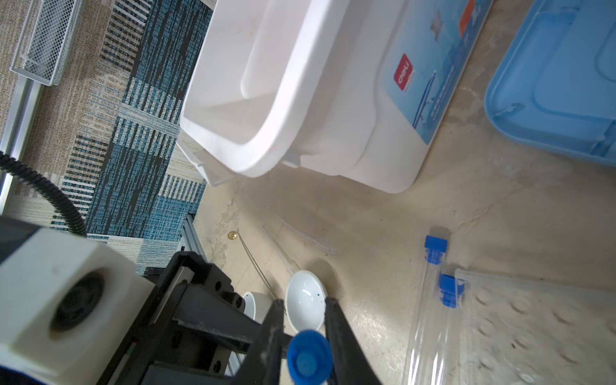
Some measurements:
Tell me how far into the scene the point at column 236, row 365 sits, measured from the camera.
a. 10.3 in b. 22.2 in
a
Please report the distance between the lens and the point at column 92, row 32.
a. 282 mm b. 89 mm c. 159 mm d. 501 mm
d
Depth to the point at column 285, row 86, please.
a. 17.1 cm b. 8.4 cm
b
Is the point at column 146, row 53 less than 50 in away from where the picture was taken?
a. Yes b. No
a
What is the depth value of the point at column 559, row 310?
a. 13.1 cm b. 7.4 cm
a
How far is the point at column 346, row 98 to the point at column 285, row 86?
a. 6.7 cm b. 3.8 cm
b
